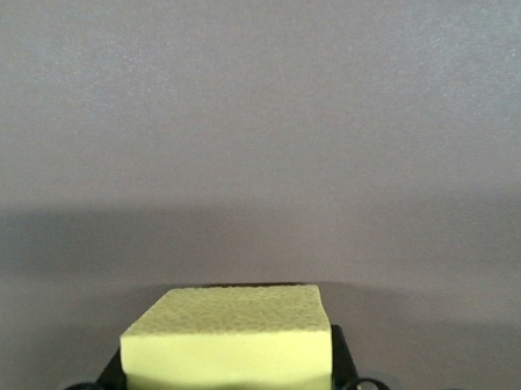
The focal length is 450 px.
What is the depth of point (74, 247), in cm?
20.8
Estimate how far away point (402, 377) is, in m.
0.194
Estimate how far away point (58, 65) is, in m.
0.202
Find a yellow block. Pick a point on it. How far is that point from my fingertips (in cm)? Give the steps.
Where the fingertips would meet: at (236, 342), depth: about 16.4 cm
Yellow block: at (229, 366), depth: about 11.8 cm
Forward = object depth - fingertip depth = 11.8 - 16.4 = -4.6 cm
Right of the fingertips: about 0.1 cm
Down from the fingertips: about -1.0 cm
Distance = sqrt(forward^2 + right^2 + down^2) = sqrt((-4.6)^2 + 0.1^2 + (-1.0)^2) = 4.7 cm
